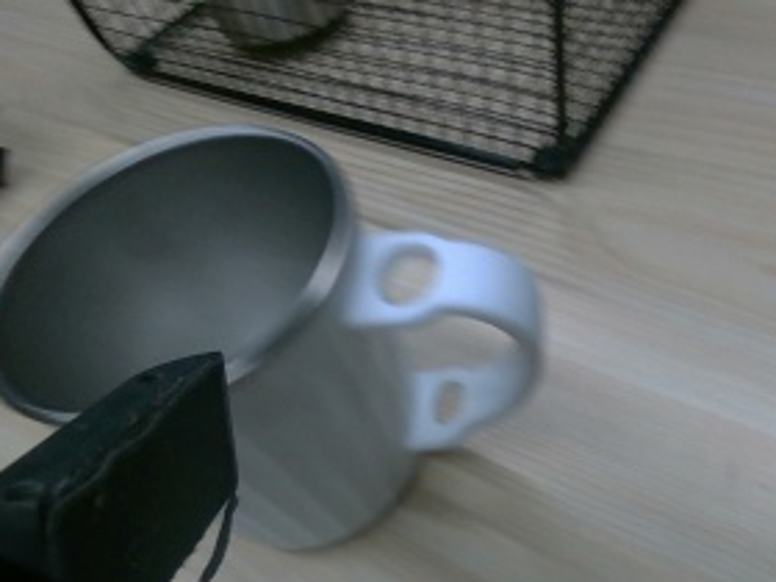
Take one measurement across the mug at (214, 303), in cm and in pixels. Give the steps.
Physical size ≈ 12.6 cm
Edges: (42, 211), (465, 437)
Size in the image = sqrt((465 - 42)^2 + (437 - 211)^2) = 480 px
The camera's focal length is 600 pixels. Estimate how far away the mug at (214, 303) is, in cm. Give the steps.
Distance = focal length * physical size / size in the image = 600 * 12.6 / 480 = 15.8 cm
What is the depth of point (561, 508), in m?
0.190
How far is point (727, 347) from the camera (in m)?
0.214
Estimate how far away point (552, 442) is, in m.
0.203
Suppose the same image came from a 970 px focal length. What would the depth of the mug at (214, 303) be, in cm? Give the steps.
Distance = focal length * physical size / size in the image = 970 * 12.6 / 480 = 25.5 cm
